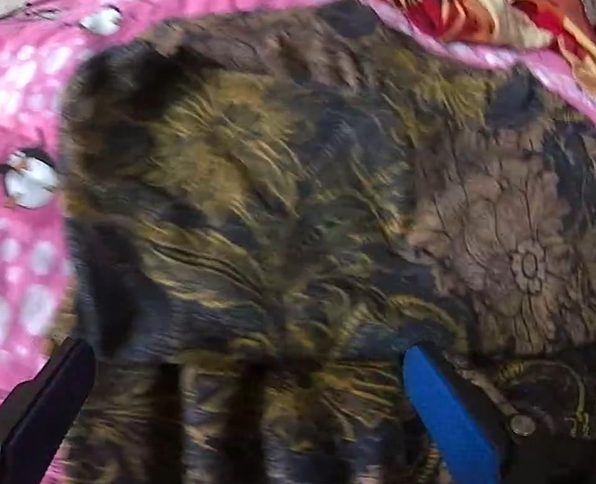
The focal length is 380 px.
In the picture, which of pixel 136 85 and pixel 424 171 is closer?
pixel 136 85

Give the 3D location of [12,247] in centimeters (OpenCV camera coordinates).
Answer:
(-13.1, 0.3, 13.9)

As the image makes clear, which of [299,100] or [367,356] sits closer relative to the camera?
[367,356]

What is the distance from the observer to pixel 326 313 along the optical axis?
148 mm

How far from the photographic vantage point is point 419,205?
0.186 metres

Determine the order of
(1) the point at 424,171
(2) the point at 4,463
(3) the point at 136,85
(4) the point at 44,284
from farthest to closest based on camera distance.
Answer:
1. (1) the point at 424,171
2. (3) the point at 136,85
3. (4) the point at 44,284
4. (2) the point at 4,463

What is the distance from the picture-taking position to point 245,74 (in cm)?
18.2

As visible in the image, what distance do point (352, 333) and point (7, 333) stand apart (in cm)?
14.7

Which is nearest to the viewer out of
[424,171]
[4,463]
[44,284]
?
[4,463]

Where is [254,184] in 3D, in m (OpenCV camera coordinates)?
(-0.020, -0.026, 0.173)

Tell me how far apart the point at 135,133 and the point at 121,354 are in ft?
0.352

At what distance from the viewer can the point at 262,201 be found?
17.1cm

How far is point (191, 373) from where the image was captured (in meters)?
0.129

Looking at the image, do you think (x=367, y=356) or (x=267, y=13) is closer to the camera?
(x=367, y=356)

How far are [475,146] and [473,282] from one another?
0.281 feet

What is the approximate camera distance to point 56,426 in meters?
0.072

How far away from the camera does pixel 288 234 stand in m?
0.166

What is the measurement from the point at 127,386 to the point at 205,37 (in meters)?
0.171

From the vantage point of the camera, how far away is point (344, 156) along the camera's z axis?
0.180 metres

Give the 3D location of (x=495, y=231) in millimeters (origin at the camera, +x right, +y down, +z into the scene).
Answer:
(111, -5, 192)

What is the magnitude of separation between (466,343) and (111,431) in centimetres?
15.1

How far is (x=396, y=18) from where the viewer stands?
26.6 cm

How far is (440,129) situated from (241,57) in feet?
0.389
